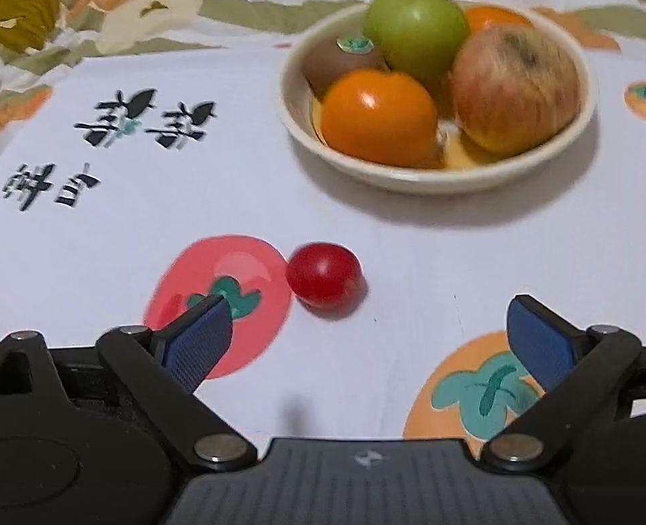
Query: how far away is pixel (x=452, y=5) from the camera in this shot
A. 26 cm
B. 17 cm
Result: A
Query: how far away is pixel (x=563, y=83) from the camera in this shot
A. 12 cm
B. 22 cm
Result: B
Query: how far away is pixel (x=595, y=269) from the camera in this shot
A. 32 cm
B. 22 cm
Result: B
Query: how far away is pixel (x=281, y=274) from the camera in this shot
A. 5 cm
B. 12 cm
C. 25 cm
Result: C
